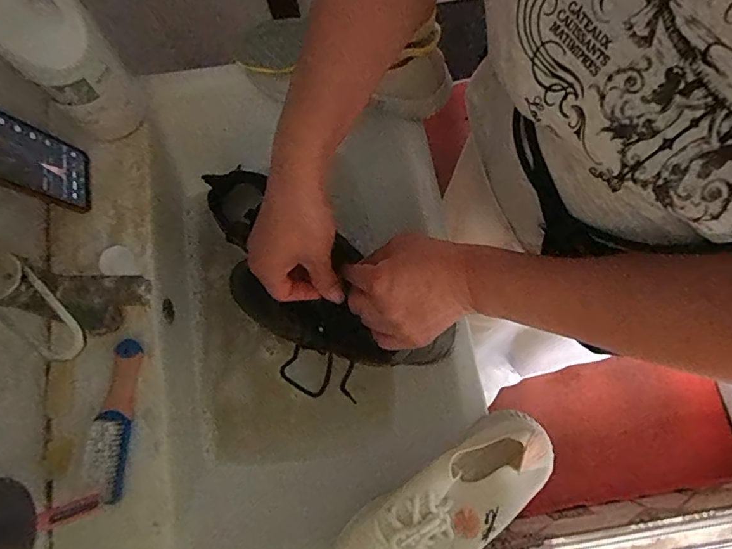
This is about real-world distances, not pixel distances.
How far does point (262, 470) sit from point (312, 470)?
0.205 feet

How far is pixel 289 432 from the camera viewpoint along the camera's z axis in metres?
0.608

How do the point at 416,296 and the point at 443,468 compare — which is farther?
the point at 443,468

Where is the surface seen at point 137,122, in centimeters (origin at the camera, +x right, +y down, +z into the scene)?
(-28.5, -19.0, 60.2)

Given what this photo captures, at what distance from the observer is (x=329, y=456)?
1.956ft

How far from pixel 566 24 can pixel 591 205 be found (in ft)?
0.433

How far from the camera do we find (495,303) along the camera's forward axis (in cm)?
37.5

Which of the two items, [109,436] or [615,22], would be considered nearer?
[615,22]

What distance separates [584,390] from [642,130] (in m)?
1.205

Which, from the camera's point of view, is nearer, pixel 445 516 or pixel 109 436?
pixel 445 516

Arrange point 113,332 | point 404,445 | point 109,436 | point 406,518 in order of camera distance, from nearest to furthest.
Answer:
point 406,518 → point 109,436 → point 113,332 → point 404,445

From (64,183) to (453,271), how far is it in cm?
45.6

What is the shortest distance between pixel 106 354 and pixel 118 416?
75mm

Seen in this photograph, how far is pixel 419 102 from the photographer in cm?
57.3

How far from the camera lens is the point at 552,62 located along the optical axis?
0.267m

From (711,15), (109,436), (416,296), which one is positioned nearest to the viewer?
(711,15)

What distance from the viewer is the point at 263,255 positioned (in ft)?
1.273

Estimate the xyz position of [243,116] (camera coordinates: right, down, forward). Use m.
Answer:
(-0.174, -0.223, 0.682)

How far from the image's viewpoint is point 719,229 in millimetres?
223

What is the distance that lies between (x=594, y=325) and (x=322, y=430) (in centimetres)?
39.0

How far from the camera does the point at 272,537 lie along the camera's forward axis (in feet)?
1.740

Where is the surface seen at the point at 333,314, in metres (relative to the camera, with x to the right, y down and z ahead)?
(-0.032, 0.040, 0.480)

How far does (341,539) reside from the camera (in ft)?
1.505
